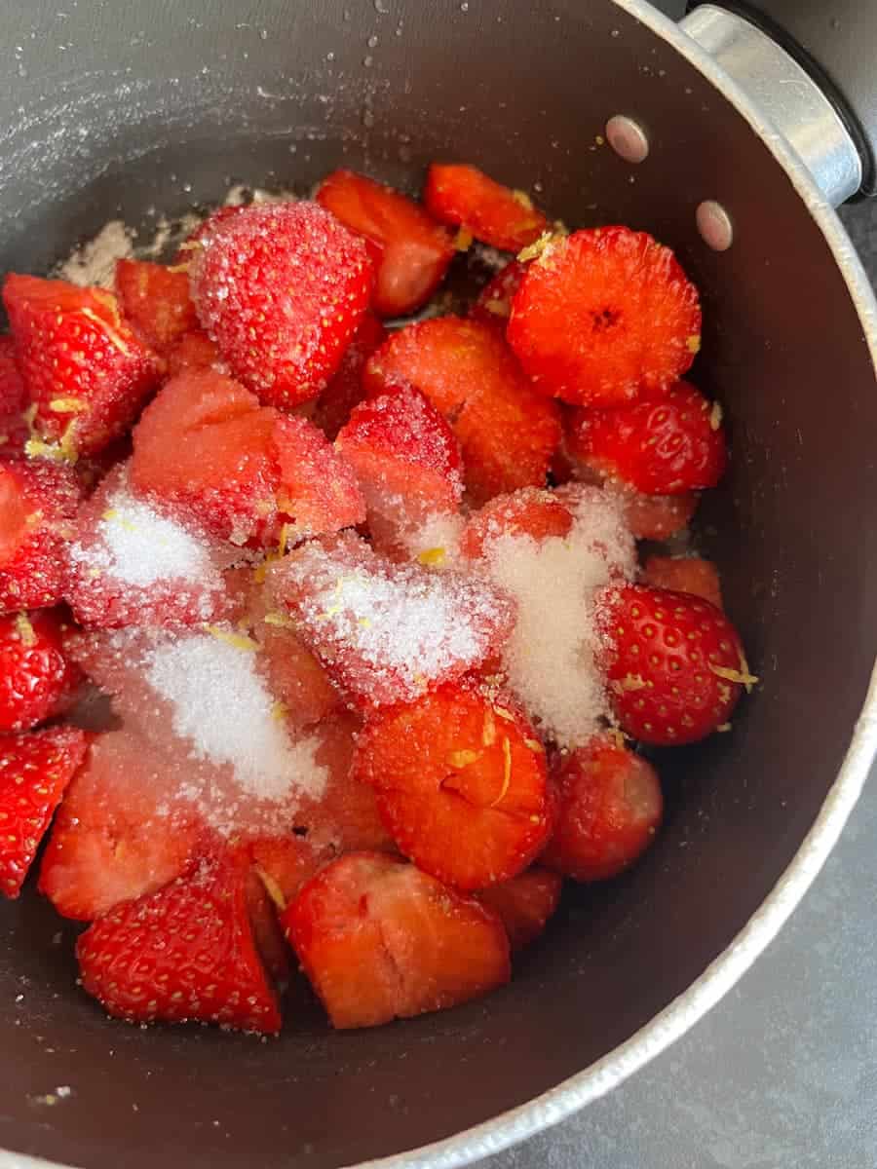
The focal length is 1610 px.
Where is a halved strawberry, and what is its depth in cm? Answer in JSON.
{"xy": [393, 941], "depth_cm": 24.8}
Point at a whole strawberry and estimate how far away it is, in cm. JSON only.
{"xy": [670, 662], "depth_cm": 25.5}
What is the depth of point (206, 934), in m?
0.249
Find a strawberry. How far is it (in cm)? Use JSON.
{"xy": [387, 620], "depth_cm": 25.2}
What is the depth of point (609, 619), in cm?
26.1
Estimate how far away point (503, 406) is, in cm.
27.5
